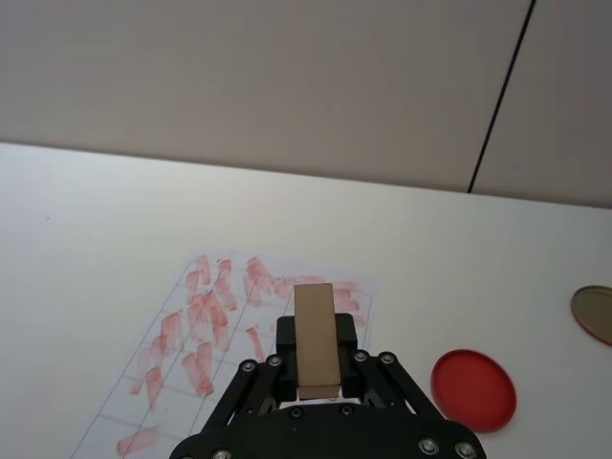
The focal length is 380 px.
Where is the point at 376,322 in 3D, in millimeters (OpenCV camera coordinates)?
(68, 93, 375)

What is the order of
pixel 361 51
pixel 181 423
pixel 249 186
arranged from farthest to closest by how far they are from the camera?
1. pixel 249 186
2. pixel 361 51
3. pixel 181 423

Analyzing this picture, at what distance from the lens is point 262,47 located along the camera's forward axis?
1.367 feet

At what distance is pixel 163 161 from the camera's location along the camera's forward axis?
53.4 centimetres

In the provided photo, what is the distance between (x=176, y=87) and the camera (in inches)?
18.41

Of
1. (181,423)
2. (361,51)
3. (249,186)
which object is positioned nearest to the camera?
(181,423)

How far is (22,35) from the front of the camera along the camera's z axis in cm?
46.4

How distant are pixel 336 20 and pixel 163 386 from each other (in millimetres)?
395

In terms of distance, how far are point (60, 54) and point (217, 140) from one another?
8.60 inches

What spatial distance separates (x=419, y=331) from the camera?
0.371 metres

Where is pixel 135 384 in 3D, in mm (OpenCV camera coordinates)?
(-156, 140, 336)

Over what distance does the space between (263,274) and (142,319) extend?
0.131m

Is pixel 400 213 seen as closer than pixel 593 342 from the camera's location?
No

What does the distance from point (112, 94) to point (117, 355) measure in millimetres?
336

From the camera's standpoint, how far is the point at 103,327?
1.222 ft

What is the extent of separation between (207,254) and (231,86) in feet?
0.670

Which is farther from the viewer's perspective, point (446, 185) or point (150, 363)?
point (446, 185)

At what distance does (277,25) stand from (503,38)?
0.752 feet

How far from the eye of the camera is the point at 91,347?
14.17 inches

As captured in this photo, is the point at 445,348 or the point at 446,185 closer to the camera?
the point at 445,348

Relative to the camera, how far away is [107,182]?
1.676 feet

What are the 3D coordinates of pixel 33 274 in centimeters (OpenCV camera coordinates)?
(-30.5, 5.0, 41.4)

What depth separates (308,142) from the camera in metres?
0.480
